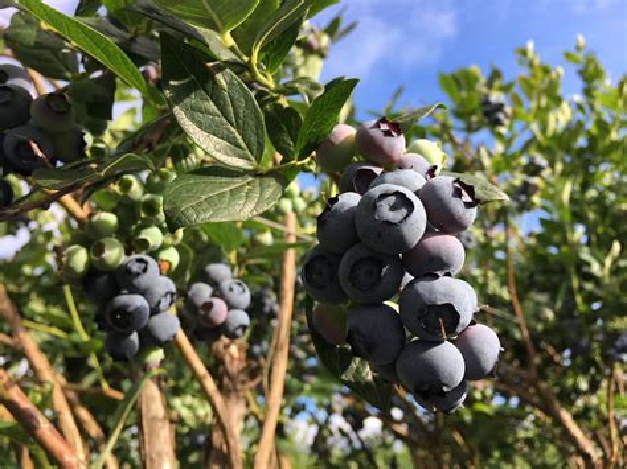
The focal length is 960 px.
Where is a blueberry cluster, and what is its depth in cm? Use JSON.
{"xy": [402, 260], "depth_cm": 21.3}
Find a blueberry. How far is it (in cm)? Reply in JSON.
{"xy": [390, 218], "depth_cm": 20.2}
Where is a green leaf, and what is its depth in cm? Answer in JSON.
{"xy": [212, 106], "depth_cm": 22.6}
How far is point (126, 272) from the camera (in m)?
0.29
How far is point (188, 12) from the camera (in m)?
0.23
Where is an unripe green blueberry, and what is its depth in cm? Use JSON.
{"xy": [336, 148], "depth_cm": 23.9}
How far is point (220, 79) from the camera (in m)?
0.23
